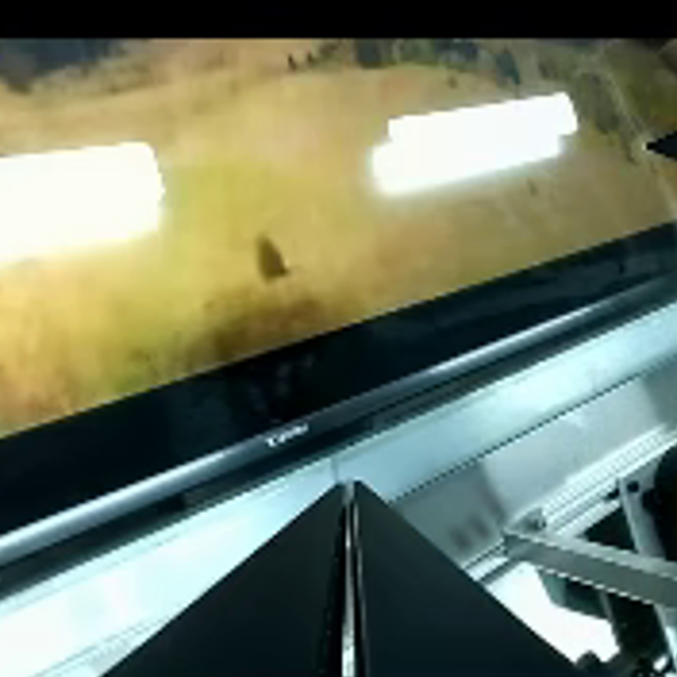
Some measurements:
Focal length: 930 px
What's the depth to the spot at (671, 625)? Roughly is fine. The spot at (671, 625) lies at roughly 63 centimeters from the camera.
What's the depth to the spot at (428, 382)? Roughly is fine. The spot at (428, 382) lies at roughly 60 centimeters from the camera.
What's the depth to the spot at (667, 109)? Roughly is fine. The spot at (667, 109) lies at roughly 84 centimeters from the camera.
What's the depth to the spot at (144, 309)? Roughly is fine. The spot at (144, 309) lies at roughly 50 centimeters from the camera.
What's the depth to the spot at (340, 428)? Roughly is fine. The spot at (340, 428) lies at roughly 55 centimeters from the camera.
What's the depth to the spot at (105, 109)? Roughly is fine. The spot at (105, 109) lies at roughly 51 centimeters from the camera.
